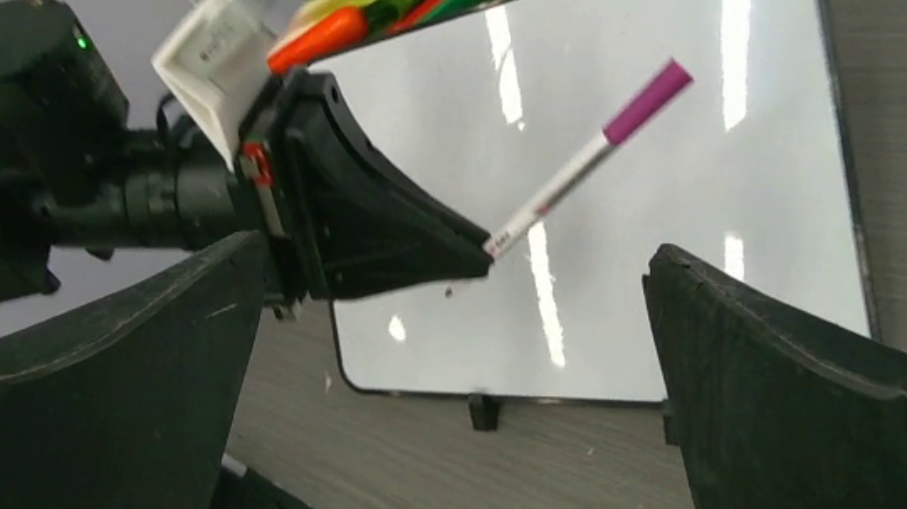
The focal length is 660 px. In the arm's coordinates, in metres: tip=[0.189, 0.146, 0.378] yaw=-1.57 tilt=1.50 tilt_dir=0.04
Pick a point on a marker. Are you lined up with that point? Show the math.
Marker: pixel (669, 83)
Spot straight below the gripper: (763, 496)
Error right in the image ~ 0.044 m, after correcting for the viewing angle (in raw pixels, the point is left of the landing spot)
Error up in the image ~ 0.096 m
Image right, in the arm's axes = (cos(yaw), sin(yaw)) = (cos(-1.57), sin(-1.57)) = (0.001, -1.000)
Image up, in the arm's axes = (-sin(yaw), cos(yaw)) = (1.000, 0.001)
Move = error right * image right + error up * image up = 0.044 * (0.001, -1.000) + 0.096 * (1.000, 0.001) = (0.096, -0.044) m
Target = tip + move = (0.189, 0.146) + (0.096, -0.044) = (0.285, 0.102) m
Distance to move = sqrt(0.096**2 + (-0.044)**2) = 0.106 m
Lined up (within 0.02 m)? 0.106 >= 0.02, so no
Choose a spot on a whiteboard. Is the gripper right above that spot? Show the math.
Whiteboard: pixel (479, 103)
Spot straight below the gripper: (763, 496)
Error right in the image ~ -0.108 m
Error up in the image ~ 0.251 m
Image right, in the arm's axes = (cos(yaw), sin(yaw)) = (cos(-1.57), sin(-1.57)) = (0.001, -1.000)
Image up, in the arm's axes = (-sin(yaw), cos(yaw)) = (1.000, 0.001)
Move = error right * image right + error up * image up = -0.108 * (0.001, -1.000) + 0.251 * (1.000, 0.001) = (0.251, 0.108) m
Target = tip + move = (0.189, 0.146) + (0.251, 0.108) = (0.440, 0.254) m
Distance to move = sqrt(0.251**2 + 0.108**2) = 0.273 m
Lined up (within 0.02 m)? 0.273 >= 0.02, so no
